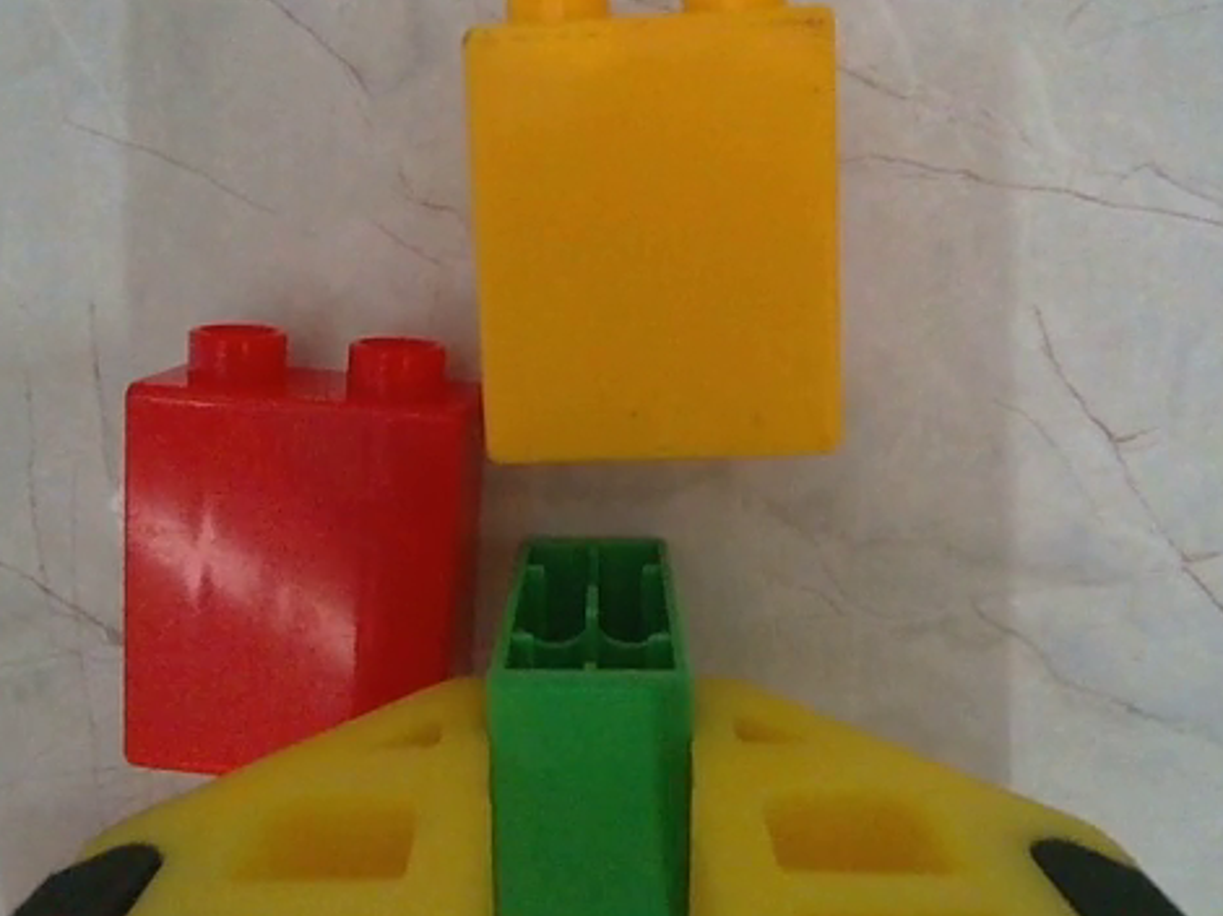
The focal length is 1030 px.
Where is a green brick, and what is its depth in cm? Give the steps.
Location: (589, 750)
Edges: (490, 753), (688, 753)
Span in the image = 688 - 490 = 198 px
Physical span ≈ 1.5 cm
Depth = focal length × physical span / span in the image = 1030 × 1.5 / 198 = 7.8 cm
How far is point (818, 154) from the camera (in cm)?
8.6
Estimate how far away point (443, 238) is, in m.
0.104
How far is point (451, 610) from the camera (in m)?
0.097
